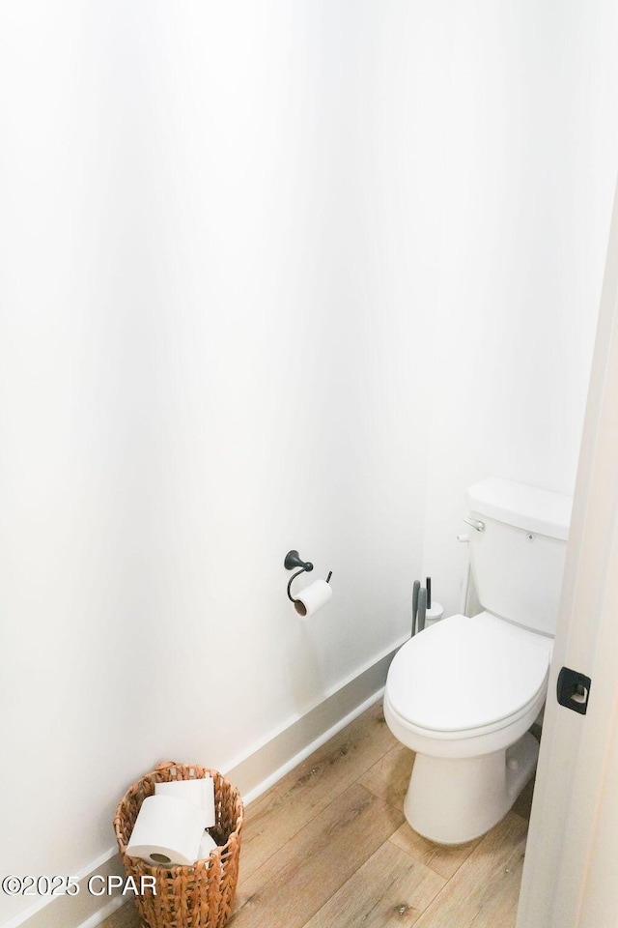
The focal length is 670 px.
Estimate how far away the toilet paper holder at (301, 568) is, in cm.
177.4
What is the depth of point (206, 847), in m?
1.47
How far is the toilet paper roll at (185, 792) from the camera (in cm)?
151.4
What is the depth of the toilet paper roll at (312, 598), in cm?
176.0
